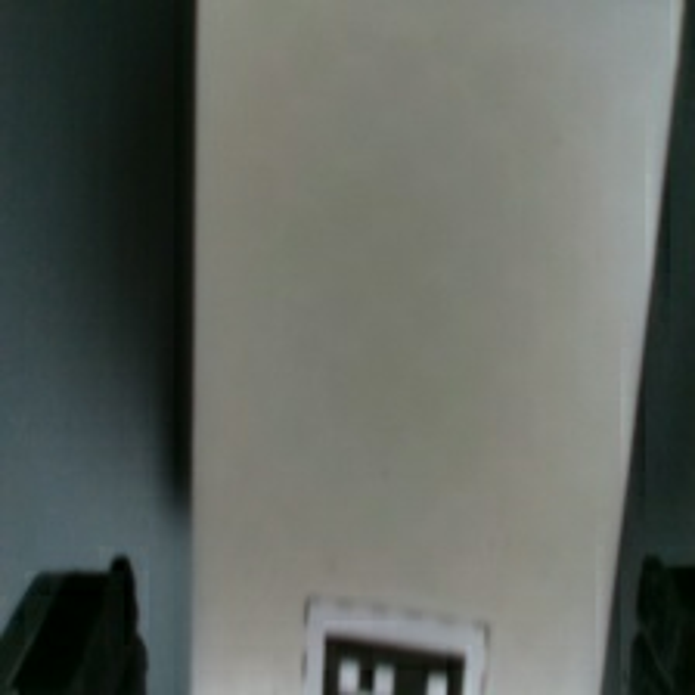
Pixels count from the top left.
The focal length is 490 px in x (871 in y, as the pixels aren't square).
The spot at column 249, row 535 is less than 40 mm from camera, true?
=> nope
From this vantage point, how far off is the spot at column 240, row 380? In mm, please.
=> 68
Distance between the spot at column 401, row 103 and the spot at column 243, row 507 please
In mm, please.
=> 38
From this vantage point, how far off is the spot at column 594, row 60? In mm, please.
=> 62
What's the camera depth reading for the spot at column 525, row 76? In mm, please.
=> 62
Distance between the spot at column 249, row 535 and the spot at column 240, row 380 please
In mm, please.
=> 13
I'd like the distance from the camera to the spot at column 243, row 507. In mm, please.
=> 70
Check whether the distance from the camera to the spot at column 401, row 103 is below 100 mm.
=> yep
